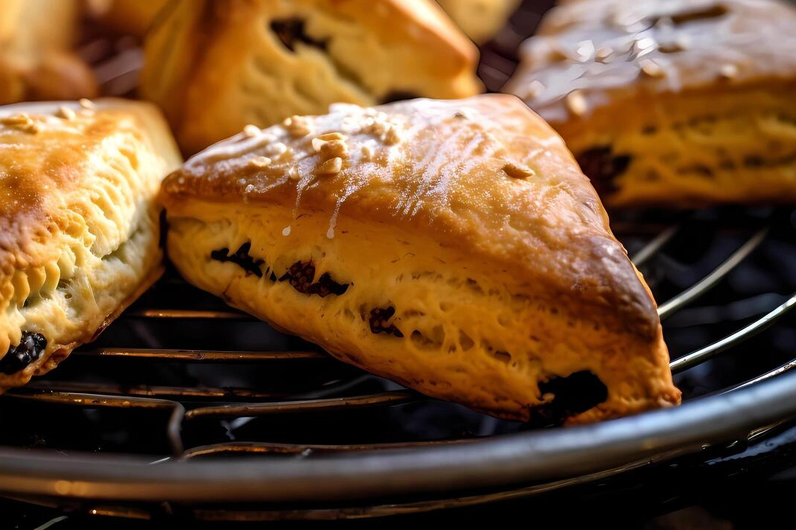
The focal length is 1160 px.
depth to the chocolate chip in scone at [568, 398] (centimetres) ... 19.3
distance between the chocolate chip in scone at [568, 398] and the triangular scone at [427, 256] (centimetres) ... 3.3
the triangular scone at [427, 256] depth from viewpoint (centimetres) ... 20.0
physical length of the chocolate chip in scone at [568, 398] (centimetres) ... 1.3
